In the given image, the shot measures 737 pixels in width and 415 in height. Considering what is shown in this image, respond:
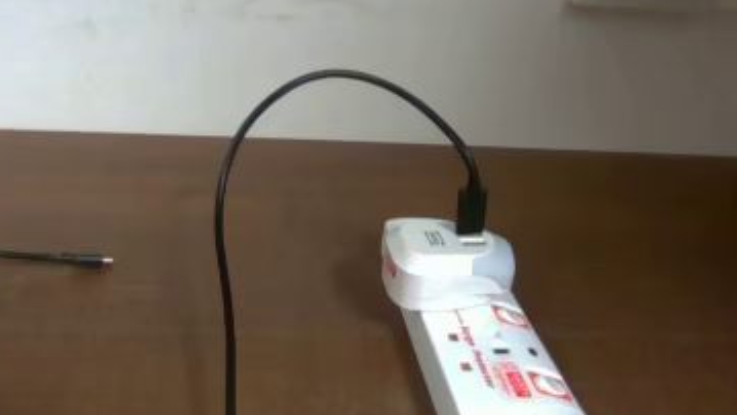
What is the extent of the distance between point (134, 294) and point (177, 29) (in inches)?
10.60

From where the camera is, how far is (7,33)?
0.53m

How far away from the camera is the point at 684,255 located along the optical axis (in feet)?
1.77

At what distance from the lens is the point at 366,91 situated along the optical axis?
630 mm

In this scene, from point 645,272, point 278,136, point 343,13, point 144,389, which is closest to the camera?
point 144,389

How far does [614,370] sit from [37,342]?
0.33 m

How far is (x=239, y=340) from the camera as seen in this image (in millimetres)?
376

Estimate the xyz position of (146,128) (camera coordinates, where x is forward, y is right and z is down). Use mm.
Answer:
(599, -206, -74)

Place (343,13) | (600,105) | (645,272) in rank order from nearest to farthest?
(645,272) → (343,13) → (600,105)

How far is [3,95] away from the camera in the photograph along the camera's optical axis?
55.5 cm

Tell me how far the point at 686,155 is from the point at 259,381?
0.56 m

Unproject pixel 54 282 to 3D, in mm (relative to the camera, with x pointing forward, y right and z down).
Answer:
(391, -195, 47)

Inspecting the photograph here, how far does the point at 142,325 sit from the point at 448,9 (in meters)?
0.39

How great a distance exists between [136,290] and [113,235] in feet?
0.22

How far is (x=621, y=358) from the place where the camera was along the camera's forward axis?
0.42 meters

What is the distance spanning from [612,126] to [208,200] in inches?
16.40

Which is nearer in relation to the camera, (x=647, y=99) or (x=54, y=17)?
(x=54, y=17)

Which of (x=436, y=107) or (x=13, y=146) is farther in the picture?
(x=436, y=107)

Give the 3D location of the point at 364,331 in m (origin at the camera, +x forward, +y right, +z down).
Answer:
(0.401, -0.004, 0.074)

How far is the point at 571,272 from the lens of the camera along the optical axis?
1.628 feet

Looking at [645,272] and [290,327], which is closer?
[290,327]

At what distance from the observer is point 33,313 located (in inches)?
14.30

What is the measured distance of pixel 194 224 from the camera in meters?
0.47
